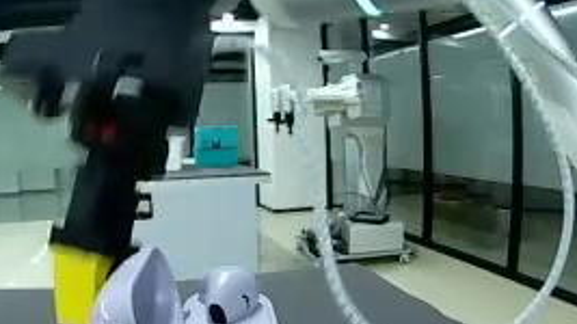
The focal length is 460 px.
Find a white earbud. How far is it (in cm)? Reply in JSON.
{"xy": [230, 294], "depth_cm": 11.0}
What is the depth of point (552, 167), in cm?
234.8
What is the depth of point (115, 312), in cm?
9.4
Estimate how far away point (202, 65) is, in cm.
23.1
